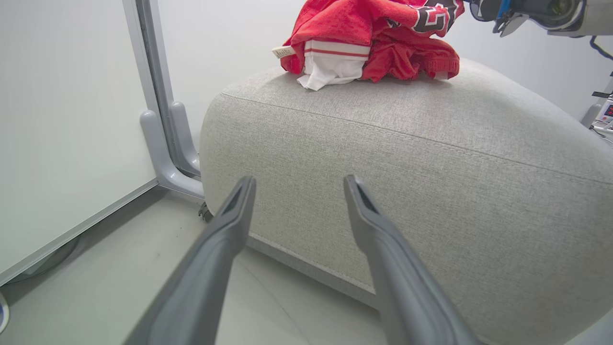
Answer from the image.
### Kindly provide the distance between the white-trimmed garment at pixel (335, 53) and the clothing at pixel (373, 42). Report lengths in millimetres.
58 millimetres

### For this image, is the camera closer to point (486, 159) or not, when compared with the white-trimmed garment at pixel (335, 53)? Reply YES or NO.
YES

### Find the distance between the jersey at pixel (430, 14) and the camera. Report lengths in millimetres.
273 millimetres

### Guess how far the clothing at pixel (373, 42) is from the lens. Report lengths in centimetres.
30.3 centimetres

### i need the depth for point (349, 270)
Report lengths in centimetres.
32.0 centimetres

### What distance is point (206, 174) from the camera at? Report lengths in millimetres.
387 millimetres

